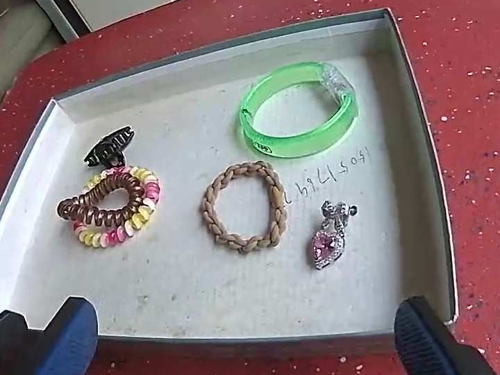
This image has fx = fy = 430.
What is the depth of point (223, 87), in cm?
31.9
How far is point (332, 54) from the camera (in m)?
0.290
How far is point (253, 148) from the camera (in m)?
0.268
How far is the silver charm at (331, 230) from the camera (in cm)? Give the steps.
Physical size ~ 3.4 cm
Edge pixels: (319, 269), (341, 202)
Size in pixels = sqrt((341 - 319)**2 + (269 - 202)**2) = 71 px
Distance = focal length * physical size / size in pixels = 430 * 3.4 / 71 = 20.6 cm
